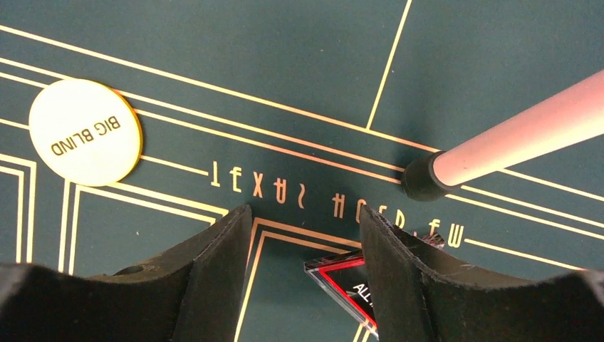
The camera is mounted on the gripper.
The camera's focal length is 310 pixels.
The surface at (140, 153) lies at roughly 14.2 cm from the camera.
The surface at (295, 256) is at a depth of 16.0 cm.
The range from the camera to the surface at (62, 21) is 12.7 cm.
From the look of it, the surface at (23, 164) is 14.3 cm from the camera.
